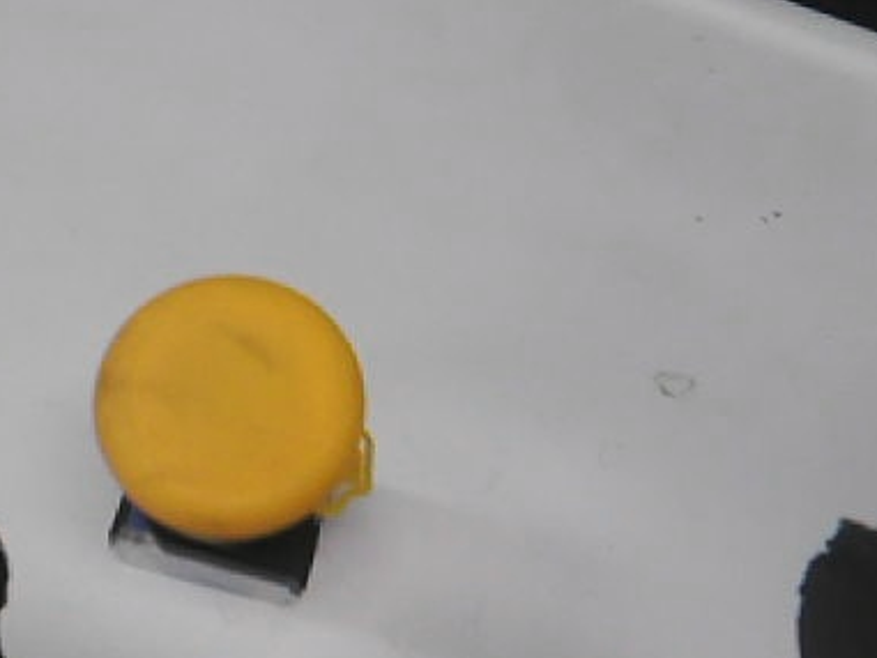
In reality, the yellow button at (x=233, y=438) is 3.7 cm wide.
